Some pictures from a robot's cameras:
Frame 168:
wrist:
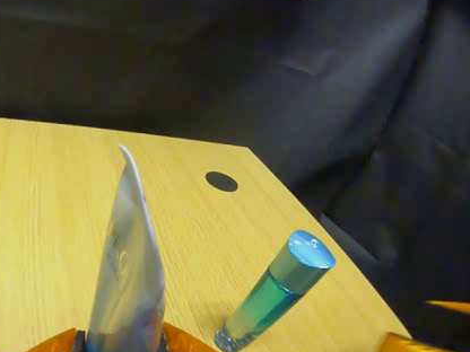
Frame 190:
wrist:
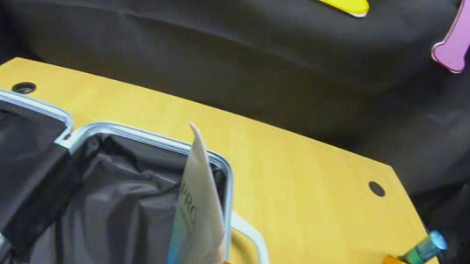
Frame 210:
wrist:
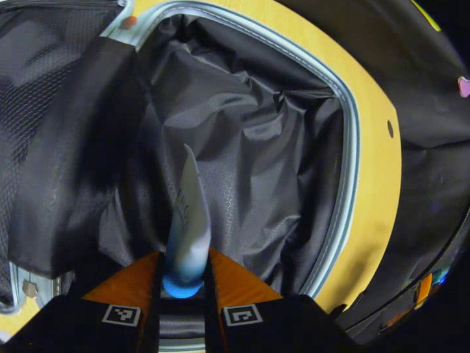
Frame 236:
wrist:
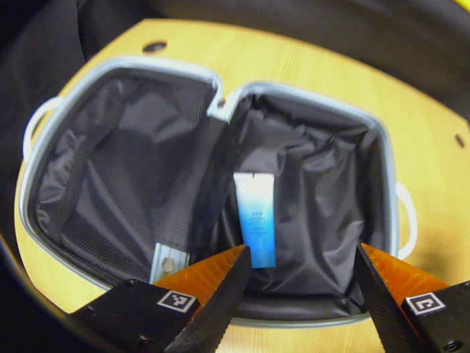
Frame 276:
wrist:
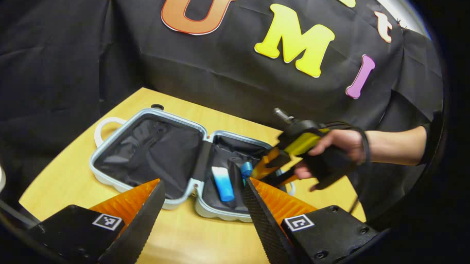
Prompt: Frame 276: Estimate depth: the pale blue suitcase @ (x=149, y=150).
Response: Approximately 0.344 m.

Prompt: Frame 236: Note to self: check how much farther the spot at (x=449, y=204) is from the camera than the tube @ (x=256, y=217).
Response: 0.043 m farther.

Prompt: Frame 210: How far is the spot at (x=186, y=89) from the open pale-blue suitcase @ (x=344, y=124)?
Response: I get 0.162 m.

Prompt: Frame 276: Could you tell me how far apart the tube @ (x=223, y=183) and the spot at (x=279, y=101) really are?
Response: Around 0.518 m, point to point.

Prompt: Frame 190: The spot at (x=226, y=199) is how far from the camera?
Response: About 0.319 m.

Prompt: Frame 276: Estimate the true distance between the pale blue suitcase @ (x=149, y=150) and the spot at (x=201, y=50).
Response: Around 0.486 m, point to point.

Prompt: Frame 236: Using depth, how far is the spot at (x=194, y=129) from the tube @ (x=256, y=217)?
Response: That's roughly 0.130 m.

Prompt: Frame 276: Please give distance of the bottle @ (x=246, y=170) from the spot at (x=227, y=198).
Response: 0.125 m

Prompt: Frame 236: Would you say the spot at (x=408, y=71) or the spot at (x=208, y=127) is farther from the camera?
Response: It's the spot at (x=408, y=71).

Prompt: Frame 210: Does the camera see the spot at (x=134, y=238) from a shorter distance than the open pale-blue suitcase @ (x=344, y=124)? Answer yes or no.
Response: Yes

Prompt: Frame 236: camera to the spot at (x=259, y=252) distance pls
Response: Around 0.215 m.

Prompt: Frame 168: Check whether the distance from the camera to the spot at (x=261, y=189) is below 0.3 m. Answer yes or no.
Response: No

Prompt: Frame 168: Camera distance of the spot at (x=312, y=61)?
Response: Roughly 0.644 m.

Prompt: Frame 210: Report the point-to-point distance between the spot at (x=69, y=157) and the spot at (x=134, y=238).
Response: Estimated: 0.091 m.

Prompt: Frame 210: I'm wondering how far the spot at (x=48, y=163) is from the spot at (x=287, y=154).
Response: Approximately 0.205 m.

